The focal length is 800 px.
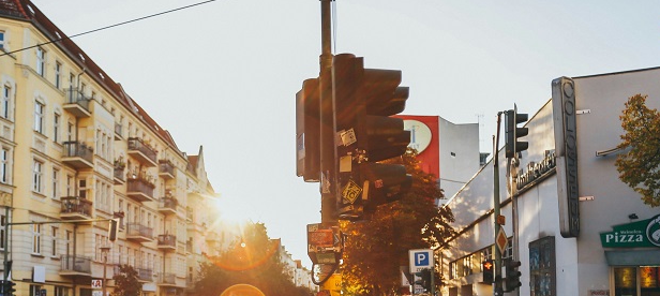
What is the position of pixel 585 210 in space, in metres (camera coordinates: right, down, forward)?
(7.59, 1.89, 24.75)

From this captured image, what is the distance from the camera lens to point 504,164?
34932mm

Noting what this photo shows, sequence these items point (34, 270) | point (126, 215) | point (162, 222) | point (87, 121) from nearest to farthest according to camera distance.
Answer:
point (34, 270), point (87, 121), point (126, 215), point (162, 222)

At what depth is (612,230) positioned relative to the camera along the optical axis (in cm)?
2451

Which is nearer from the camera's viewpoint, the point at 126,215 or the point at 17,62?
the point at 17,62

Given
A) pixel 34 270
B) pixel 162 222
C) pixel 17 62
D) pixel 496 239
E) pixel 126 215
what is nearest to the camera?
pixel 496 239

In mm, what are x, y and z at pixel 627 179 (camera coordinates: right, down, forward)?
(7079, 775, 19971)

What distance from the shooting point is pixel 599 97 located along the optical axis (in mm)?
25008

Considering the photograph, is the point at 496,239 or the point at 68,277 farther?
the point at 68,277

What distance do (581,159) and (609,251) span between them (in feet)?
9.31

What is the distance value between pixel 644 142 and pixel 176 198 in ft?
203

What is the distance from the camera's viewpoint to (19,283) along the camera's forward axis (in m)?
40.5

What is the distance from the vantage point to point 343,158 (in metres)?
7.53

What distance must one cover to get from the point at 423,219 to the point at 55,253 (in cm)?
2175

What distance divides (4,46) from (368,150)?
38.2 metres

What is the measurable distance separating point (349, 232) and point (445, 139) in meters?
30.9

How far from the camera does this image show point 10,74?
41.2m

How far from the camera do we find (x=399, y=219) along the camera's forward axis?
40102 millimetres

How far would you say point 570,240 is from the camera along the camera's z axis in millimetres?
25149

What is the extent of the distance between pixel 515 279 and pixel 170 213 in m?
59.7

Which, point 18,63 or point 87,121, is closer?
point 18,63

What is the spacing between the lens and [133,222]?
211ft

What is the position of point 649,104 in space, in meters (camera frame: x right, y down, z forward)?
(9.42, -1.26, 24.89)
